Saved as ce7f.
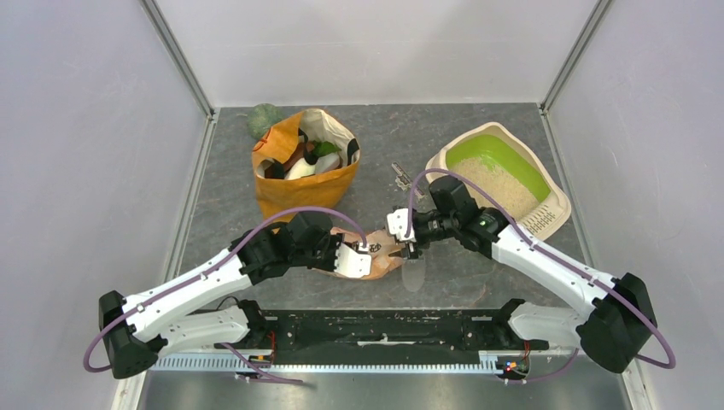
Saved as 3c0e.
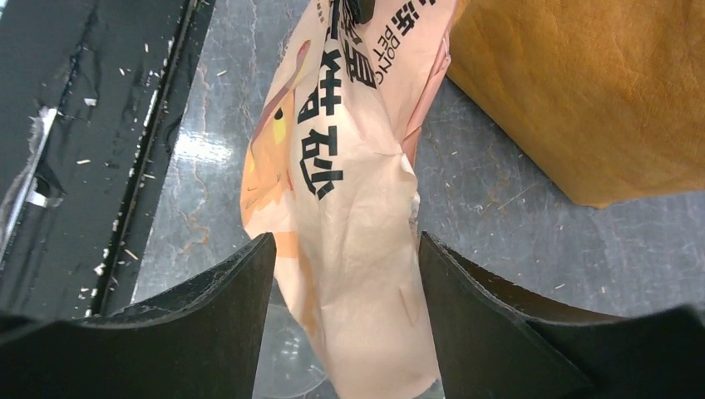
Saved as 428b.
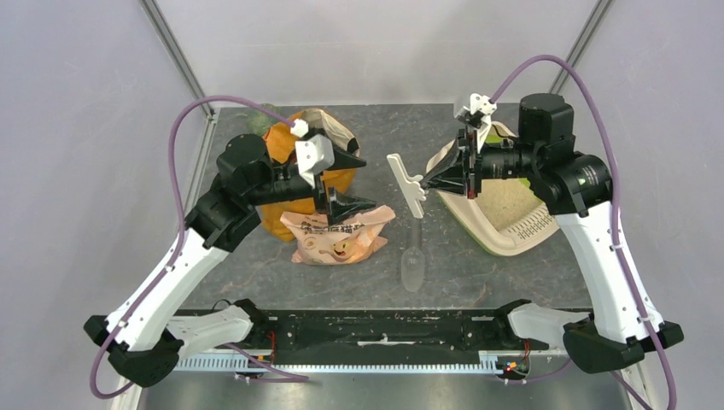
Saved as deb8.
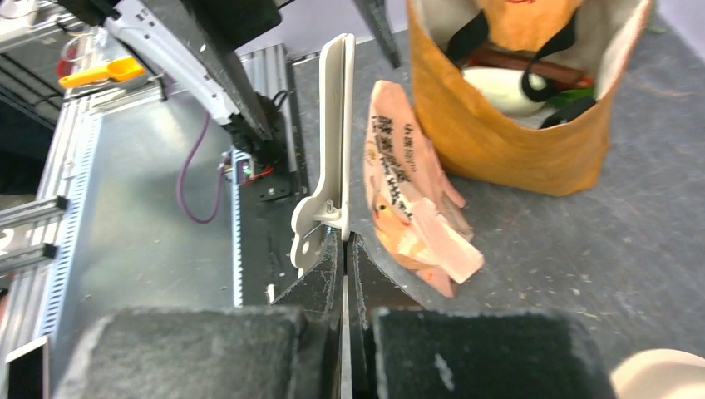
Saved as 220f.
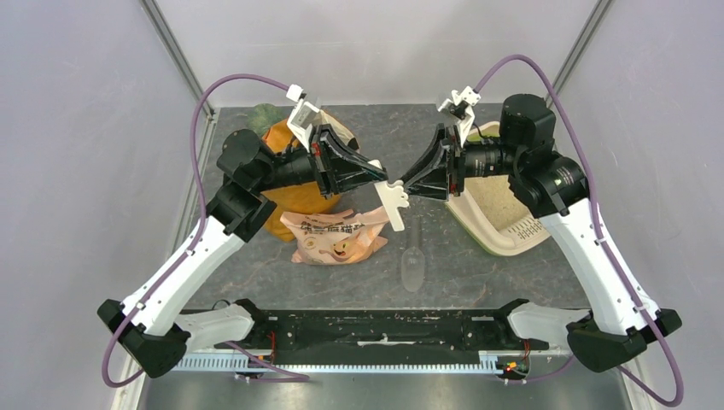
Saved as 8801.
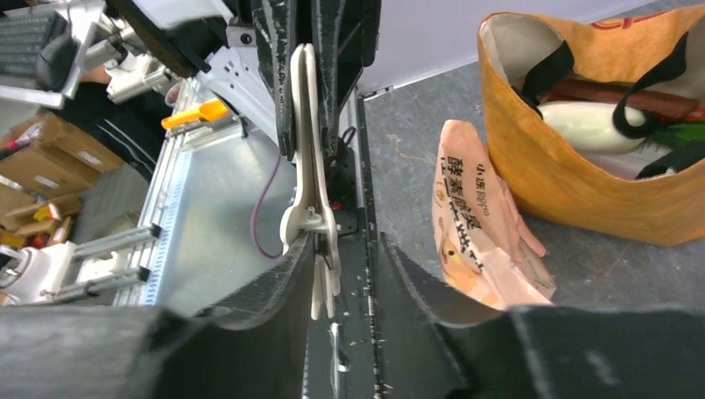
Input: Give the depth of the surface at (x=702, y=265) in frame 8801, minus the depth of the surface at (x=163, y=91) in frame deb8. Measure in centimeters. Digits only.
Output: -41.0
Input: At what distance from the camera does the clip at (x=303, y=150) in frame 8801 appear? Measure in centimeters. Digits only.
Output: 13.6
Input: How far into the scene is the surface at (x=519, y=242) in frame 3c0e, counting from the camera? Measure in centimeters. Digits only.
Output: 36.3
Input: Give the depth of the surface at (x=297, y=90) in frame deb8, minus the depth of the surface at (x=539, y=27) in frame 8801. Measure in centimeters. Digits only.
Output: 37.3
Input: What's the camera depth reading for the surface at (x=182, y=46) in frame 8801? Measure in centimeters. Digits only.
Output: 45.7
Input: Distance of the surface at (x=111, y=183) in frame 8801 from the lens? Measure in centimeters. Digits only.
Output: 269.1
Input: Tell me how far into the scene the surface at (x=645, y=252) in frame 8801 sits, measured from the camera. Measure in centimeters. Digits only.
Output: 46.9
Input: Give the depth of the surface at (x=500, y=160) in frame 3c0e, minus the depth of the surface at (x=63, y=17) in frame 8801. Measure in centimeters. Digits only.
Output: -26.6
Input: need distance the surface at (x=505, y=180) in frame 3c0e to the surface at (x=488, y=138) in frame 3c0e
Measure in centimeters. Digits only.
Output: 4.7
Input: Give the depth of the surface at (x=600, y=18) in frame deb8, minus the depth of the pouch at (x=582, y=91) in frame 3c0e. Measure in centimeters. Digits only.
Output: 16.5
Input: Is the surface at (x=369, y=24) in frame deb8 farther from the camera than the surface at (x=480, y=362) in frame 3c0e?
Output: yep
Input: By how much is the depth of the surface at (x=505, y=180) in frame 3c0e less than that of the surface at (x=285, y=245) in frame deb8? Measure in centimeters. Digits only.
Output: 23.7
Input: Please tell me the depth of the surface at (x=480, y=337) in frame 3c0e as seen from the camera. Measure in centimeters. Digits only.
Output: 8.2
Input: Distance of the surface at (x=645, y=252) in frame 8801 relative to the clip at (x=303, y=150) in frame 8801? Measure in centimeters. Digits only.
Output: 53.3
